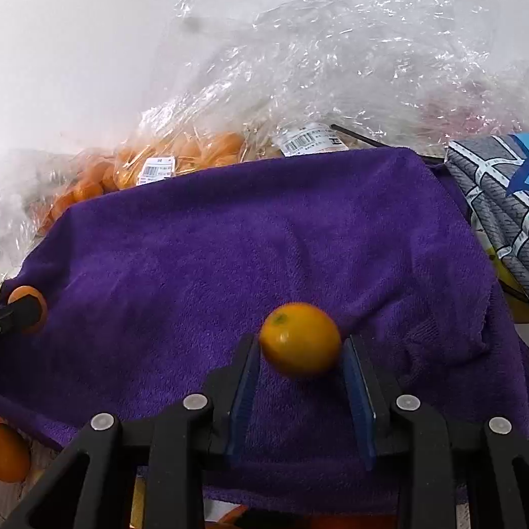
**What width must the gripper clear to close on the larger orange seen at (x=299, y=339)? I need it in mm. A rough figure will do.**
31

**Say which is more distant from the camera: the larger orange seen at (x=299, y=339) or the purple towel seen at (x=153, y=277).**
purple towel

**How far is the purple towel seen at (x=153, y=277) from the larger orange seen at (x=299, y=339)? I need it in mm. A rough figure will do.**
138

